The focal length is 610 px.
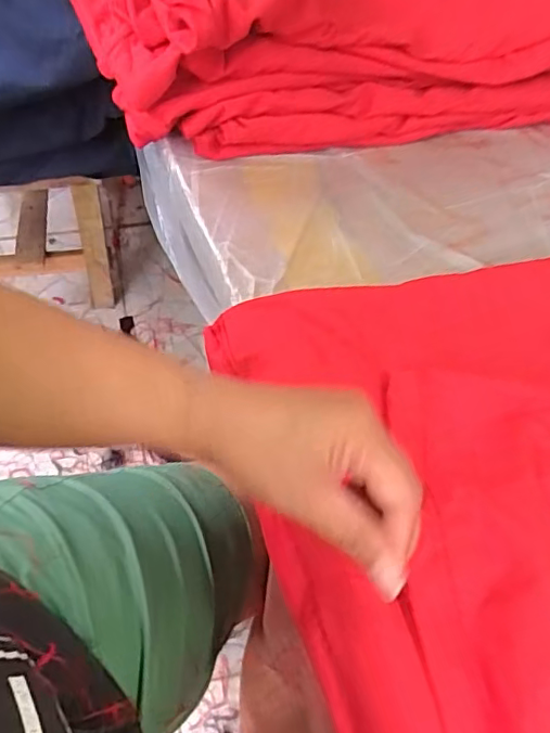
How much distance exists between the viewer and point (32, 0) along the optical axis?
1.863 ft

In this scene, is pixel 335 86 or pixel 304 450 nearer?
pixel 304 450

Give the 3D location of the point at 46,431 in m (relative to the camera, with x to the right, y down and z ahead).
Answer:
(-0.114, 0.032, 0.303)

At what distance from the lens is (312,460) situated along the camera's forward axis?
28.2 cm

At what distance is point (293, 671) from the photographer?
1.643 feet

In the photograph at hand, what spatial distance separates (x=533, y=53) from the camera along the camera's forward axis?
519 millimetres

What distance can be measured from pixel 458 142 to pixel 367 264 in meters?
0.184

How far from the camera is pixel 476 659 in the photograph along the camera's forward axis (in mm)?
312

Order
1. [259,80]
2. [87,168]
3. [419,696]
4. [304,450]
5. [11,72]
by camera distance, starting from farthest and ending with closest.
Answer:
[87,168] > [11,72] > [259,80] > [419,696] > [304,450]

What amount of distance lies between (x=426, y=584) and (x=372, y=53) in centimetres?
41.4

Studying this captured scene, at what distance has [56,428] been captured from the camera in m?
0.303

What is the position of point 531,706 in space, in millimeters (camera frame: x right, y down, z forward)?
(113, 151, 296)

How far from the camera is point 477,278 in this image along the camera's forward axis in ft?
1.460

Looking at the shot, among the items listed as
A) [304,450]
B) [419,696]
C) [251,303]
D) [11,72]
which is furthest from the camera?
[11,72]

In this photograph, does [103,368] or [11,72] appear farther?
[11,72]

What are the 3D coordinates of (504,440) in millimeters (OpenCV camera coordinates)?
(133, 42, 371)

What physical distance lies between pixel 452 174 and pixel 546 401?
235 mm

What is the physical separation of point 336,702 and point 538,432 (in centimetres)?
19.1

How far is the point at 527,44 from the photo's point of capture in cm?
51.8

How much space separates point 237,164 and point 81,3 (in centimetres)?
23.4

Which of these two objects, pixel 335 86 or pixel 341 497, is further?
pixel 335 86

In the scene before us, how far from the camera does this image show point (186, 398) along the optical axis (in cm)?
28.9

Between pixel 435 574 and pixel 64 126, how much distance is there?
59.2 centimetres
